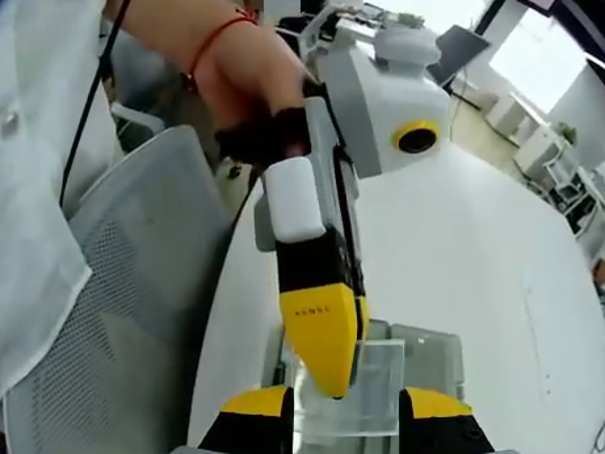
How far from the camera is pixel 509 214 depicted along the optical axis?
1.988 ft

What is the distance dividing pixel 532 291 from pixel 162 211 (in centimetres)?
68.0

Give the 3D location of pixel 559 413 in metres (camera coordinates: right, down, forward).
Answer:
(0.491, 0.352, 0.265)

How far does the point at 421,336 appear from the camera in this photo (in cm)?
29.2

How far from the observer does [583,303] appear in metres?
0.494

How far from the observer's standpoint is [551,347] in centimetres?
36.3

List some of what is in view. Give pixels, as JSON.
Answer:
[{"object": "clear divider", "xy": [368, 417]}]

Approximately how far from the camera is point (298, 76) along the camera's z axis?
135mm

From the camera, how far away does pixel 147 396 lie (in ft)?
0.633

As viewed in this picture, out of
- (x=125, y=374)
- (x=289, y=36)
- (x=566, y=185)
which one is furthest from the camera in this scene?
(x=566, y=185)

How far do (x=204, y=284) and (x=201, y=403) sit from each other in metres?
0.136

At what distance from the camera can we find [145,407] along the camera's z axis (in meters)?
0.184

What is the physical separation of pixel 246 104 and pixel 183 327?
0.229 m

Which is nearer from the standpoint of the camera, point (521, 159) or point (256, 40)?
point (256, 40)

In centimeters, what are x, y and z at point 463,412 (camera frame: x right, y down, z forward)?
(4.9, 5.8, 6.2)

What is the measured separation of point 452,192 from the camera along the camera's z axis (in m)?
0.563

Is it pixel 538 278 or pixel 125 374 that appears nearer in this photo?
pixel 125 374

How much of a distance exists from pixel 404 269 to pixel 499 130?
4.860 m
